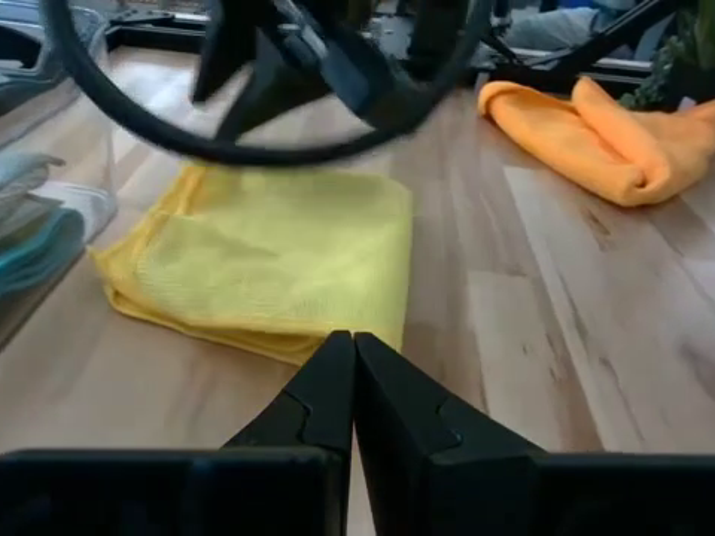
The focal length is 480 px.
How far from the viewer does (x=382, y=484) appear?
0.260ft

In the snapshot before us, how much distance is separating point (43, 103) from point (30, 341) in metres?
0.29

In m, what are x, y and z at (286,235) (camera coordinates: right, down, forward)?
(-0.040, -0.018, 0.270)

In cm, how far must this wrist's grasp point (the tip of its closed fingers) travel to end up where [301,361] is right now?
10.5

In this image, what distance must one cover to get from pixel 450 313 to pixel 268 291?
3.65 inches

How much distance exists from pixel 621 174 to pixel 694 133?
0.439ft

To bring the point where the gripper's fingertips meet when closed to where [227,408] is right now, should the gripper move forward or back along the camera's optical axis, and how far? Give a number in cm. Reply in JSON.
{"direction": "forward", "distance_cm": 7.9}

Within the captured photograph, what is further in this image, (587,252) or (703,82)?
(703,82)

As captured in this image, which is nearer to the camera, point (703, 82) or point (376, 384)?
point (376, 384)

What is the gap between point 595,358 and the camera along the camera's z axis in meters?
0.24

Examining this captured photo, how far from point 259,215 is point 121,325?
104 mm

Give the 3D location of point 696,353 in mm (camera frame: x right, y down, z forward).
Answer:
(165, 42, 247)

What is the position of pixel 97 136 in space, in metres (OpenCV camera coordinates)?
(-0.200, -0.102, 0.355)

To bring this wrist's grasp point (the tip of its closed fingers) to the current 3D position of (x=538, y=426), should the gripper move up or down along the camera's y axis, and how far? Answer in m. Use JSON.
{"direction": "down", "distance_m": 0.045}

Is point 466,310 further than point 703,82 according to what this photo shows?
No

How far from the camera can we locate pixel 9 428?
168 millimetres

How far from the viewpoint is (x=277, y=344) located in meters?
0.21

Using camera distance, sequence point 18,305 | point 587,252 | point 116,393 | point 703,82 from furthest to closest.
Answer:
point 703,82
point 587,252
point 18,305
point 116,393

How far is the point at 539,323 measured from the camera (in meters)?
0.25

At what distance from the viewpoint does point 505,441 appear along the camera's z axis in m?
0.06

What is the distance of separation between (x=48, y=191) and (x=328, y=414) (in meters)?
0.24

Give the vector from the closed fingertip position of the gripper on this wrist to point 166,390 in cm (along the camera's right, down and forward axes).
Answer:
(-7.9, 3.0, 8.1)

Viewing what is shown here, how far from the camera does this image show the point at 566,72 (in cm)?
53.5

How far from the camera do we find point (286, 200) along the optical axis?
30.0 centimetres

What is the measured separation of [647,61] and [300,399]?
1.996ft

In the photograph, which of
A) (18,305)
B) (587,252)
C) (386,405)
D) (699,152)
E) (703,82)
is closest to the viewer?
(386,405)

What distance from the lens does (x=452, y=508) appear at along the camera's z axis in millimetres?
53
